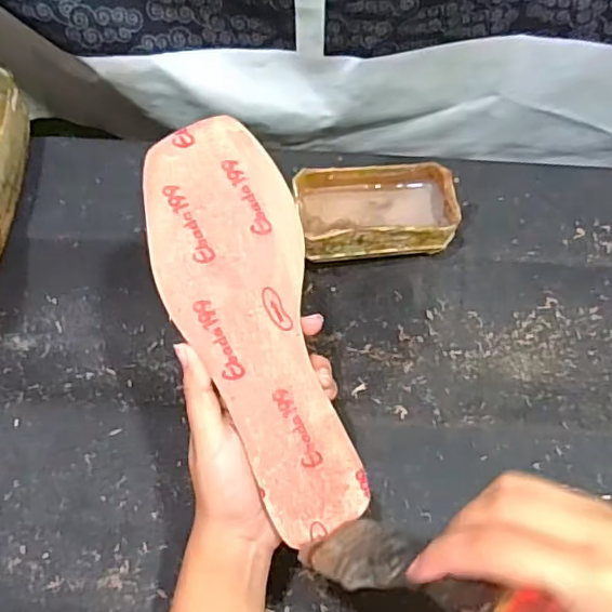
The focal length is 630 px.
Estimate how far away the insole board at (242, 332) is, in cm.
35.6
